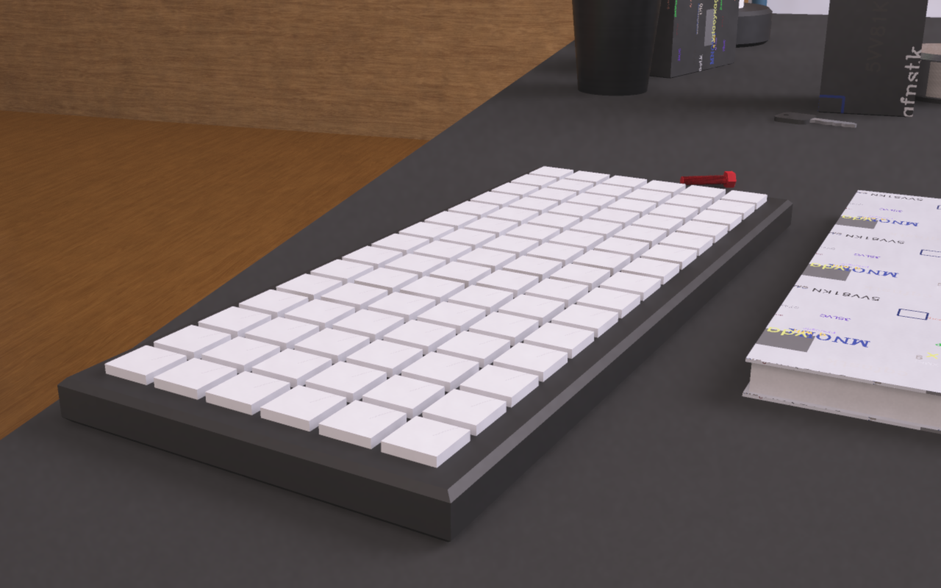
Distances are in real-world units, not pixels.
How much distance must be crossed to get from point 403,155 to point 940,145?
3.345 metres

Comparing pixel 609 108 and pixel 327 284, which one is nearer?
pixel 327 284

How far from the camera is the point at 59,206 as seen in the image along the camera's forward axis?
329.1 cm

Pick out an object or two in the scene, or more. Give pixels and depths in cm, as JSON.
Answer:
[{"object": "bolt", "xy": [706, 180], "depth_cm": 56.8}]

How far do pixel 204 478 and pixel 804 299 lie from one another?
21.0cm

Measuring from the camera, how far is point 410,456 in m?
0.265

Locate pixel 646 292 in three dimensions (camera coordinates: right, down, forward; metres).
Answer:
(0.060, -0.001, 0.372)

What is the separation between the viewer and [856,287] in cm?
38.8

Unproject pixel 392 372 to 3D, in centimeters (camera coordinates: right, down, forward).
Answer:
(-2.2, 2.2, 31.0)

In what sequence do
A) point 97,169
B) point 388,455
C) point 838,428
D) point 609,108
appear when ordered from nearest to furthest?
point 388,455 < point 838,428 < point 609,108 < point 97,169

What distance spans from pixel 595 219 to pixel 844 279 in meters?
0.106

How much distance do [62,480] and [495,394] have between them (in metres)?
0.115

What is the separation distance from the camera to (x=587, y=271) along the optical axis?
0.390 m

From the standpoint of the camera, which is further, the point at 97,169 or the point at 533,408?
the point at 97,169

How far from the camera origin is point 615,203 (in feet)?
1.567

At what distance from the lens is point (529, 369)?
310 millimetres

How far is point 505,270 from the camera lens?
1.283 ft

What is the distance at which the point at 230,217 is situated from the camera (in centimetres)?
318.4
